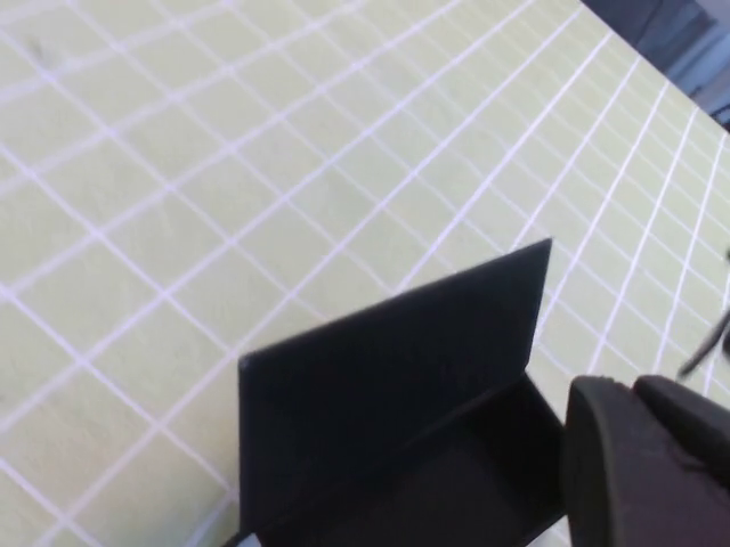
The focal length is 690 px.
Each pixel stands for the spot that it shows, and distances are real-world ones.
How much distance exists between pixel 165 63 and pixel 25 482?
0.25 m

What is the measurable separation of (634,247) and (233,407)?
1.114 feet

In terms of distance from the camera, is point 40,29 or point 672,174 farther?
point 672,174

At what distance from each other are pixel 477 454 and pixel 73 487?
170 mm

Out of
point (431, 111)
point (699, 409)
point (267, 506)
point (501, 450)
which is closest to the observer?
point (699, 409)

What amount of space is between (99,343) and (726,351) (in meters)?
0.41

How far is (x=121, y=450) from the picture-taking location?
10.29 inches

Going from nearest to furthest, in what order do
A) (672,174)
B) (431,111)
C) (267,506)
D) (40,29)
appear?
(267,506) → (40,29) → (431,111) → (672,174)

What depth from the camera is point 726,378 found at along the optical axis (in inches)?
18.10

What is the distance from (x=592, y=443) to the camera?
0.309ft

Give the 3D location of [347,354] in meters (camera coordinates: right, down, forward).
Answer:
(-0.005, 0.025, 0.237)

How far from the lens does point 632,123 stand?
61.5cm

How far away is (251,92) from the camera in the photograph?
0.41m

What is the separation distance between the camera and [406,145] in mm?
448

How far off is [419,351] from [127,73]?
0.764 ft

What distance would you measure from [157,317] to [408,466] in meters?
0.13

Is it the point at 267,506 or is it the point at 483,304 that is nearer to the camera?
the point at 267,506

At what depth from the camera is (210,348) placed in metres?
0.30

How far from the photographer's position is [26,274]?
28.8cm

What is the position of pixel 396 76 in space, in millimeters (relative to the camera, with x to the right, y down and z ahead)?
(25, -146, 488)

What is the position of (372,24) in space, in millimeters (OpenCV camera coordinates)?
(9, -192, 513)

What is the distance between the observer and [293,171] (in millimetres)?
389

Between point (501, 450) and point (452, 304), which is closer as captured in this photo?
point (452, 304)
